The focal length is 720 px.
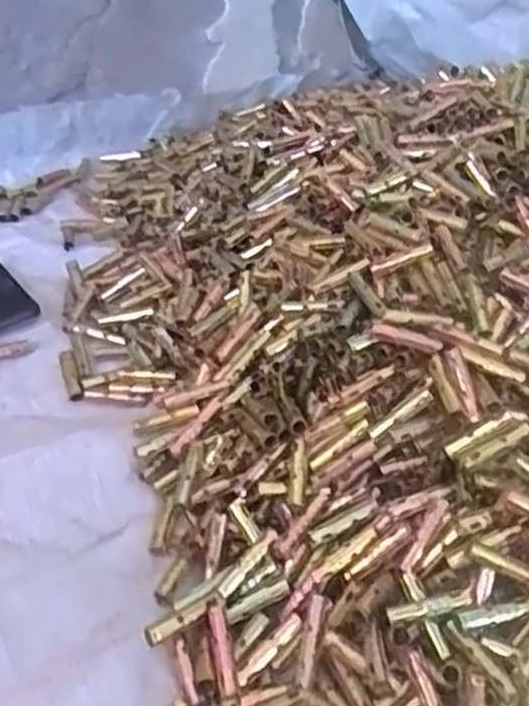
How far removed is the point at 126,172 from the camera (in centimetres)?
66.8

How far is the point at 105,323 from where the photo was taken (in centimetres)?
51.2

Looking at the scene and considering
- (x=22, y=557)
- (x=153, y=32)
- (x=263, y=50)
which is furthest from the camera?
(x=263, y=50)

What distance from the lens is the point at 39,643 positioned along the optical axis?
352 millimetres

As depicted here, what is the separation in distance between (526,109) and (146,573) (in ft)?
1.299

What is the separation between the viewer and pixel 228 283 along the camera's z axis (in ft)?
1.597

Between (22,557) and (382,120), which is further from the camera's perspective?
(382,120)

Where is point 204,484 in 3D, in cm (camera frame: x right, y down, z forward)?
(-3.2, 7.0, 41.3)

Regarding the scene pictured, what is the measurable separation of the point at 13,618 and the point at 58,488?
2.79 inches

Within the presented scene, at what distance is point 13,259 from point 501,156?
37.0cm

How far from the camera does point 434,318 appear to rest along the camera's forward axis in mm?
404

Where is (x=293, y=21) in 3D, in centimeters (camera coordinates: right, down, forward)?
(3.1, -36.2, 75.2)

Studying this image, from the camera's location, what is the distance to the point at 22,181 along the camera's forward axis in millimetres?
643

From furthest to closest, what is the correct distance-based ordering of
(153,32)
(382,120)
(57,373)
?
(153,32), (382,120), (57,373)

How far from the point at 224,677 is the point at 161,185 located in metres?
0.402

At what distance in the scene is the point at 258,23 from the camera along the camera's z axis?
0.721 m

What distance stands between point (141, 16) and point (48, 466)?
17.29 inches

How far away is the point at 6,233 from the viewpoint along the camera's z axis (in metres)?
0.599

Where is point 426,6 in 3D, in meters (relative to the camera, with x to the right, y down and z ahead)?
(0.164, -0.350, 0.686)

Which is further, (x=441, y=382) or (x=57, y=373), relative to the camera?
(x=57, y=373)

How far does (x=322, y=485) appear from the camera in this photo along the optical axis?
39.5 centimetres

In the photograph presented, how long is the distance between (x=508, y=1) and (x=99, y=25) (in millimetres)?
372

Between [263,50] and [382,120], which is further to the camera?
[263,50]
